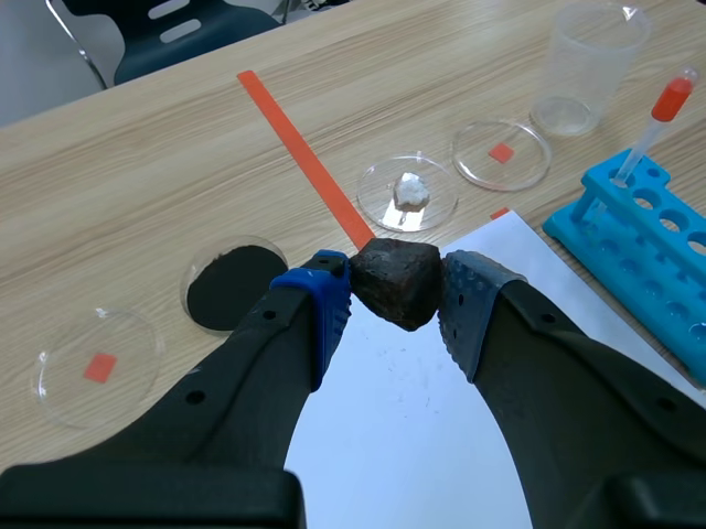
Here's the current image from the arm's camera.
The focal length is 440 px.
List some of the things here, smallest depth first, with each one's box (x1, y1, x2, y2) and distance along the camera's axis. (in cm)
1. test tube with red cap: [613, 67, 699, 184], 22.6 cm
2. white paper sheet: [286, 213, 706, 529], 29.0 cm
3. clear petri dish: [34, 309, 163, 428], 32.5 cm
4. blue test tube rack: [544, 151, 706, 385], 33.6 cm
5. black powder: [186, 246, 288, 331], 35.3 cm
6. red tape strip: [237, 71, 375, 249], 37.8 cm
7. white rock: [394, 173, 430, 212], 38.1 cm
8. clear petri dish: [357, 153, 458, 233], 38.2 cm
9. clear plastic cup: [531, 2, 651, 136], 39.6 cm
10. clear petri dish: [452, 120, 552, 192], 41.6 cm
11. dark blue chair: [45, 0, 280, 88], 108.6 cm

